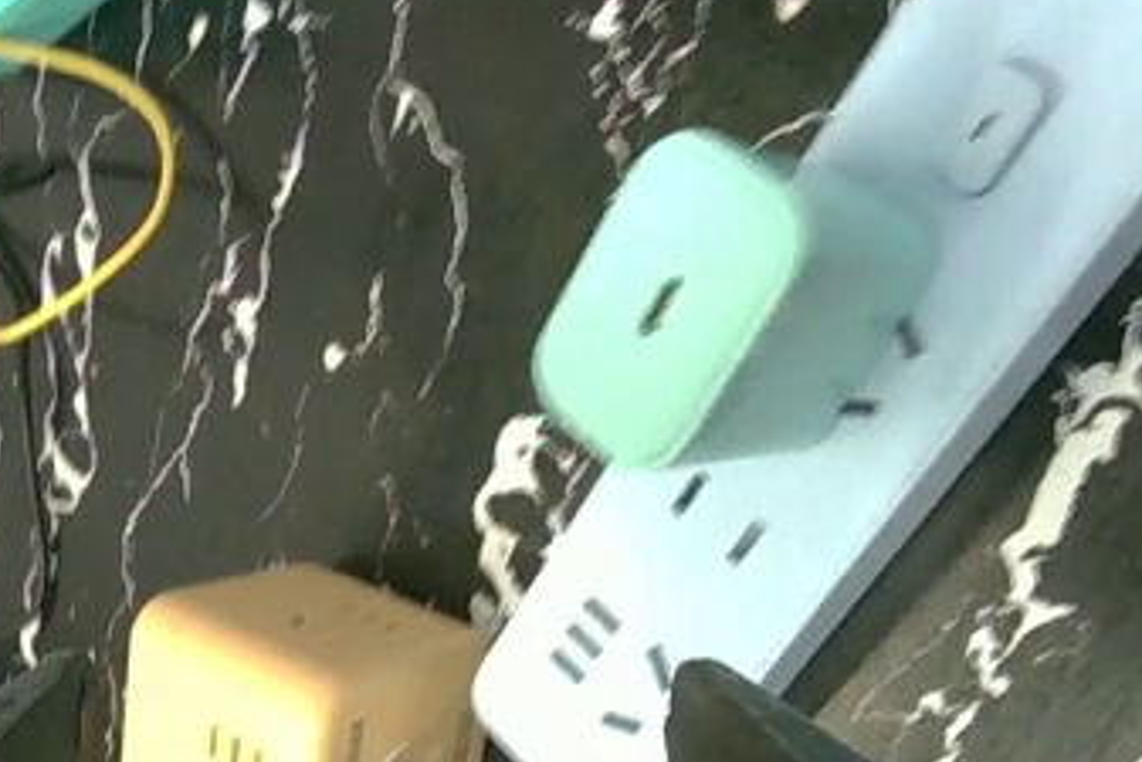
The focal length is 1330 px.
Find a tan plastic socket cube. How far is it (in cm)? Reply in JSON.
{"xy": [299, 729], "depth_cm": 24.8}
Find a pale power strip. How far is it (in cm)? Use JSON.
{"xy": [1113, 5], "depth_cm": 17.0}
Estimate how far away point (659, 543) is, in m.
0.225
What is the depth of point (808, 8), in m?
0.226
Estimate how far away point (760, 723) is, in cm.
11.4
